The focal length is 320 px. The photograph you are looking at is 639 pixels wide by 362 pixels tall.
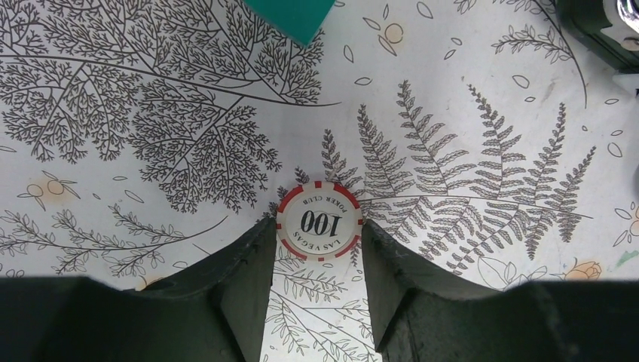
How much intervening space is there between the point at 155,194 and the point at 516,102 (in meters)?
0.164

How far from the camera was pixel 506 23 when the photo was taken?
0.128 m

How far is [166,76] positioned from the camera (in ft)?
0.421

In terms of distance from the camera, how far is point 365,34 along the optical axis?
0.127m

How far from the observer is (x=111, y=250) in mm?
152

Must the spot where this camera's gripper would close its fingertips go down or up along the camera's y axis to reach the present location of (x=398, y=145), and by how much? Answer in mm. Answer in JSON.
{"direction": "up", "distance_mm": 36}

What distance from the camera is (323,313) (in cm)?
17.1

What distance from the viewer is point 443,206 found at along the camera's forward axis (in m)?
0.154

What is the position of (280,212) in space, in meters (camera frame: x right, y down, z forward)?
(-0.018, 0.013, 0.149)

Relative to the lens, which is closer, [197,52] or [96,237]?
[197,52]

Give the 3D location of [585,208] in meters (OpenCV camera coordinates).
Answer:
(0.131, 0.012, 0.158)

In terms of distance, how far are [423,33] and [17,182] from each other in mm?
183

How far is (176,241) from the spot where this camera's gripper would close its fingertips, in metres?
0.067

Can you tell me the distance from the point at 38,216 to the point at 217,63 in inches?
4.24

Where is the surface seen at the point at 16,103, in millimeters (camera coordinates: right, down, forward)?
(-122, -32, 129)

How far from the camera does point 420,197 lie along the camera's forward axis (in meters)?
0.152

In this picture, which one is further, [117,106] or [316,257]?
[316,257]

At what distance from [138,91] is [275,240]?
0.084 meters

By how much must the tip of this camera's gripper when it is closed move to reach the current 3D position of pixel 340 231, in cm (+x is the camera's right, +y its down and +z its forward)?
(1.2, 0.3, 0.4)

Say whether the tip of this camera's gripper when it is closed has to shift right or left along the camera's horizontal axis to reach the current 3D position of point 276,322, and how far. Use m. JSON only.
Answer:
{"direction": "left", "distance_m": 0.021}

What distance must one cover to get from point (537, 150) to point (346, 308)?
0.394ft

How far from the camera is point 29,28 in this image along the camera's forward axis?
4.75 inches

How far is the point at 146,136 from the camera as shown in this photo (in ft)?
0.446

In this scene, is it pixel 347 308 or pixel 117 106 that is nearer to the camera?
pixel 117 106

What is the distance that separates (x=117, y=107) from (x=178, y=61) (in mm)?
32
